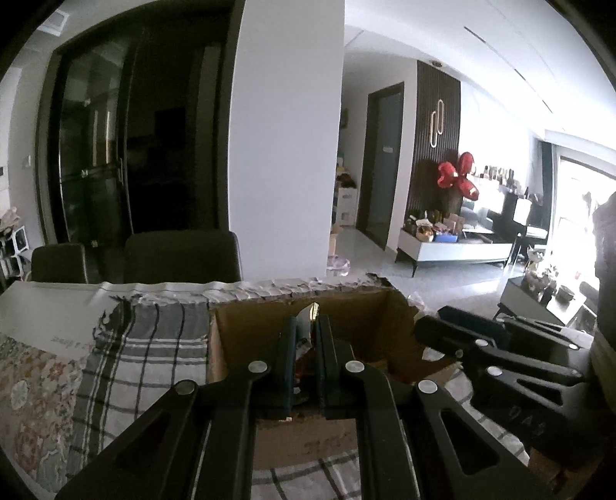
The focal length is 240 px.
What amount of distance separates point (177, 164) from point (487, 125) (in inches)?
134.84

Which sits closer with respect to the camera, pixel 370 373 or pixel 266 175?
pixel 370 373

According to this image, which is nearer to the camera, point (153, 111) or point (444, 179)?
point (153, 111)

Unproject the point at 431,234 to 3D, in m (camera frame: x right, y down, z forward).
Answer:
(1.189, -0.253, 2.003)

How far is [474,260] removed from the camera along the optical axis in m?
2.33

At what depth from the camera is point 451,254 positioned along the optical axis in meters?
2.16

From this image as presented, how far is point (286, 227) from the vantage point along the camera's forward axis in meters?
1.34

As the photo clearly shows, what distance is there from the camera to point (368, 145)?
9.879 ft

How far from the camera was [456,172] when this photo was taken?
207.0 centimetres

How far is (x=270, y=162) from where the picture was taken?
3.806ft

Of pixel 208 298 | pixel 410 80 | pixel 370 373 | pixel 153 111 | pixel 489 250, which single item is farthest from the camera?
pixel 489 250

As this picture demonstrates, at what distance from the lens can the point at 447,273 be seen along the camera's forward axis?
2.33 metres

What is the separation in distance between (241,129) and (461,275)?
262.3cm

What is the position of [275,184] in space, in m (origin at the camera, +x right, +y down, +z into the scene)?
(-0.158, -0.412, 1.219)

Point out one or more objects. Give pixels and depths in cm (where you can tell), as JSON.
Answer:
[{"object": "patterned table", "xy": [27, 389]}, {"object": "thin foil-wrapped snack", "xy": [309, 316]}, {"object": "checked cloth", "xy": [146, 346], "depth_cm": 33.9}, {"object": "open cardboard box", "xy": [246, 335], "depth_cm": 26.4}]

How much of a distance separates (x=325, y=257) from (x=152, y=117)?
1.43 metres

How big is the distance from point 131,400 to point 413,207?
262.2cm

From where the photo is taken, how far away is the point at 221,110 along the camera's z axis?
38.34 inches
